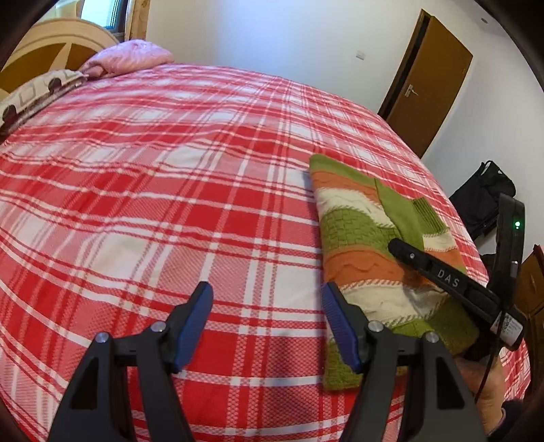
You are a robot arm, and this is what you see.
### distance camera the surface at [163, 301]
Tell me briefly.
13.0cm or so.

### How much distance separates the camera from the surface at [105, 254]? Tell me briefly.
The surface at [105, 254] sits about 13.6cm away.

### Is the surface at [308, 190] nearer than 40cm to the camera or not?
Yes.

### Identify whichever of the surface at [286, 131] and the surface at [340, 247] lies farther from the camera. Tell me briefly.
The surface at [286, 131] is the more distant one.

### I want to know how far the surface at [163, 301] is from the surface at [256, 84]. Tell me briefly.
I get 77.7cm.

